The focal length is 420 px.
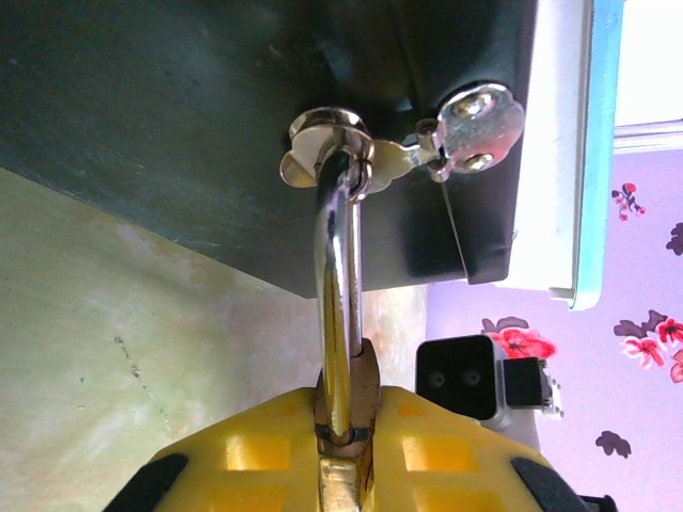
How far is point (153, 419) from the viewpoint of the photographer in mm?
132

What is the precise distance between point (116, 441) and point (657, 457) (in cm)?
70.5

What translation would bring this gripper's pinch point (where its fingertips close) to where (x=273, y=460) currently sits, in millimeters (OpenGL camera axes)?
(-13, -6, 23)

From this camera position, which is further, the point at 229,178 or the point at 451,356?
the point at 451,356

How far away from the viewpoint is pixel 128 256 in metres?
0.124

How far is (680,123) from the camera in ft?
2.242

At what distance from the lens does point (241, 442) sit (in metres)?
0.072

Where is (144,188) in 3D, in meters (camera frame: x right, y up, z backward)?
(-0.044, 0.015, -0.094)

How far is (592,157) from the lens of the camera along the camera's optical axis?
0.294 meters

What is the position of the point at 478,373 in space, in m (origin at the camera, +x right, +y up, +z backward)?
(0.066, -0.057, -0.202)

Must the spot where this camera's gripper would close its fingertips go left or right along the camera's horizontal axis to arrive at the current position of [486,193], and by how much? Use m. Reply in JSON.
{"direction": "right", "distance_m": 0.030}

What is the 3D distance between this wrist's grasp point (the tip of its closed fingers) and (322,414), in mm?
18

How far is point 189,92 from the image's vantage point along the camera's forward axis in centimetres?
6.2

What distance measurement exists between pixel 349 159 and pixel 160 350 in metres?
0.106

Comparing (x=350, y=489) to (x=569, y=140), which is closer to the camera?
(x=350, y=489)

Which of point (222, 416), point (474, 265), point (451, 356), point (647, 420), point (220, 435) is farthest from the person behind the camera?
point (647, 420)

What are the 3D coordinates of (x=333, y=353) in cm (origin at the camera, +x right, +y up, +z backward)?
(-0.1, -1.5, -6.4)

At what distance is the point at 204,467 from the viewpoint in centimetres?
6.2

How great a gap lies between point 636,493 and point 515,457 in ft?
2.246

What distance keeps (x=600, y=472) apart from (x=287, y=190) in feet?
2.279

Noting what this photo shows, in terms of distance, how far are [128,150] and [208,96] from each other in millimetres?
28

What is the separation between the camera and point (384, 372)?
414 millimetres

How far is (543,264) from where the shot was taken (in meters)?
0.342

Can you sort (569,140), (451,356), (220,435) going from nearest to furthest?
(220,435), (451,356), (569,140)

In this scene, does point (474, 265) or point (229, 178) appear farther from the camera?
point (474, 265)

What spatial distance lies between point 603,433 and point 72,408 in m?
0.695

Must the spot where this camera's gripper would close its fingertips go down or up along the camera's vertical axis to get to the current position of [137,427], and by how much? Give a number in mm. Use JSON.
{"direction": "down", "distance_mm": 22}
